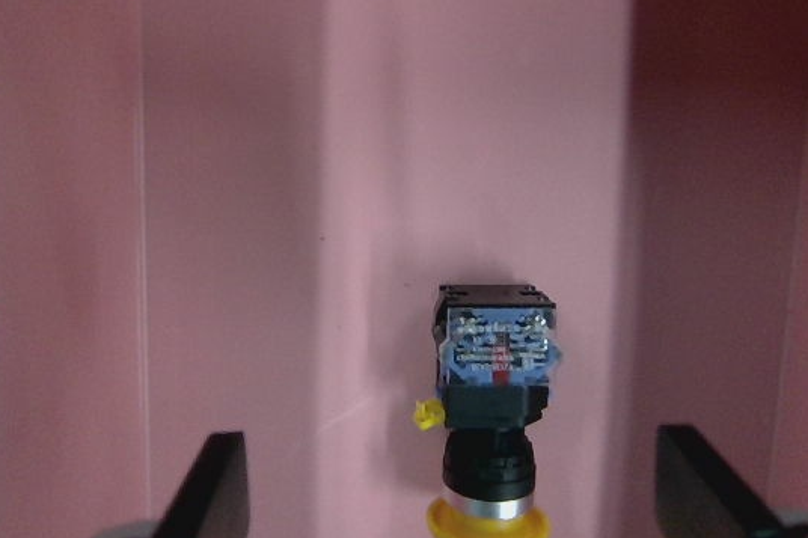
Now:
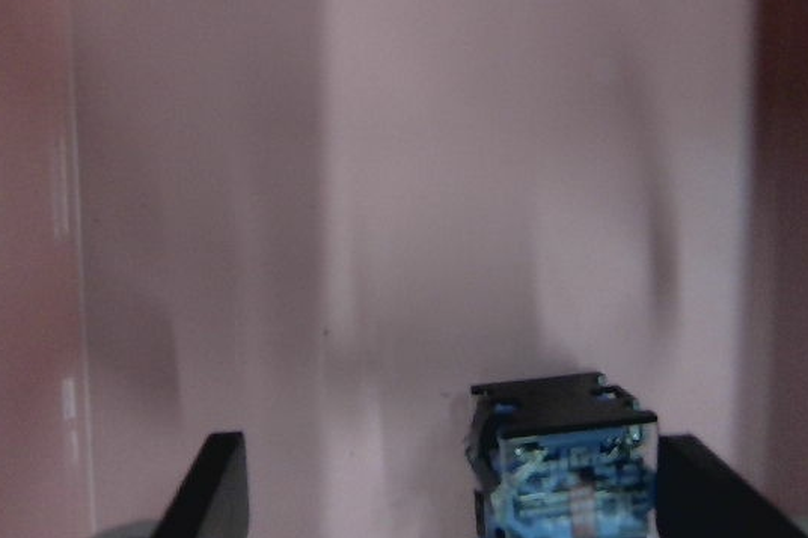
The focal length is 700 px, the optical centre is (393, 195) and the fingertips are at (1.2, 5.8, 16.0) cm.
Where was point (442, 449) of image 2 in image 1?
[415, 334]
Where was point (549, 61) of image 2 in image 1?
[489, 51]
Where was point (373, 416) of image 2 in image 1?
[358, 304]
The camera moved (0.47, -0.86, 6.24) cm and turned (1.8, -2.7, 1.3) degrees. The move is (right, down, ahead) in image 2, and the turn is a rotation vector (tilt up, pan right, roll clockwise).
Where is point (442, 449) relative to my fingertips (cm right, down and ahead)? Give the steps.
In image 1: (415, 334)
Lens distortion: small
Without the rotation = (415, 334) rotated by (-1.8, 2.7, -1.3) degrees = (452, 357)
Shift in y = 357 − 449 = -92 px
Pixels from centre = 357 − 195 = 162 px
Depth = (focal length × move down − pixels from centre × move ahead) / shift = (700 × (-0.86) − 162 × 6.24) / (-92) = (-602 − 1010.88) / (-92) = -1612.88 / (-92) = 17.5 cm
Right of the camera = (x − centre x) × depth / focal length = (442 − 393) × 17.5 / 700 = 1.2 cm
Down from the camera = (y − centre y) × depth / focal length = (449 − 195) × 17.5 / 700 = 6.3 cm
From the fingertips = (right, down, depth) − fingertips = (1.2, 6.3, 17.5) − (1.2, 5.8, 16.0) = (0.0, 0.5, 1.5) cm
Between the fingers? maybe
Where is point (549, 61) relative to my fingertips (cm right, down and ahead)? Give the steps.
In image 1: (489, 51)
Lens distortion: small
Without the rotation = (489, 51) rotated by (-1.8, 2.7, -1.3) degrees = (519, 70)
Shift in x = 519 − 549 = -30 px
Pixels from centre = 519 − 393 = 126 px
Depth = (focal length × move right − pixels from centre × move ahead) / shift = (700 × 0.47 − 126 × 6.24) / (-30) = (329 − 786.24) / (-30) = -457.24 / (-30) = 15.2 cm
Right of the camera = (x − centre x) × depth / focal length = (549 − 393) × 15.2 / 700 = 3.4 cm
Down from the camera = (y − centre y) × depth / focal length = (61 − 195) × 15.2 / 700 = -2.9 cm
From the fingertips = (right, down, depth) − fingertips = (3.4, -2.9, 15.2) − (1.2, 5.8, 16.0) = (2.2, -8.7, -0.8) cm
Between the fingers? no
